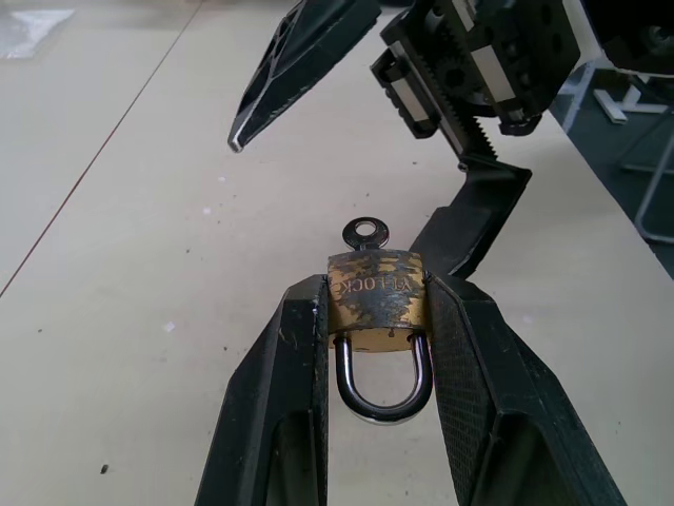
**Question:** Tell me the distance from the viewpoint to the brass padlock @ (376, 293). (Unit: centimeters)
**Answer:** 9.2 centimeters

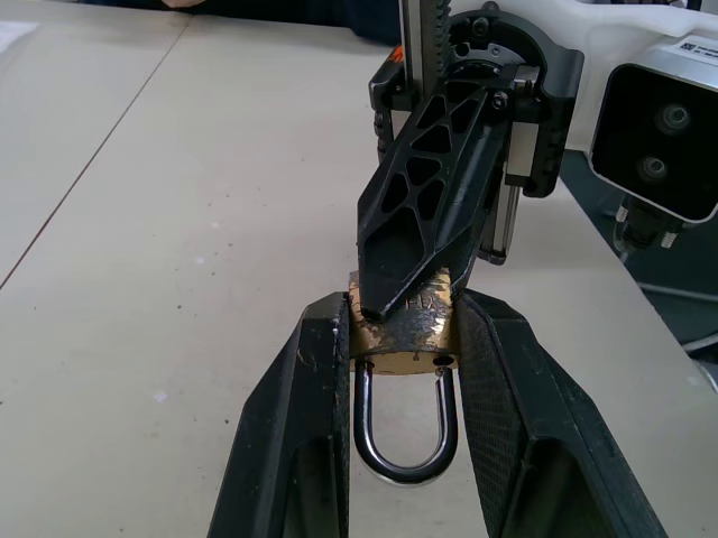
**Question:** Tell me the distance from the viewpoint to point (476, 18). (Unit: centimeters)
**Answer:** 13.5 centimeters

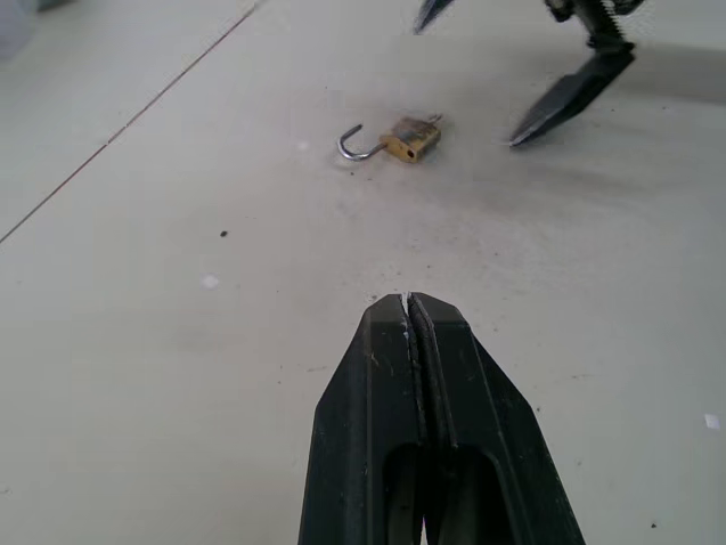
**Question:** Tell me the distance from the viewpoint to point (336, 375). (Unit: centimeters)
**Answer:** 7.0 centimeters

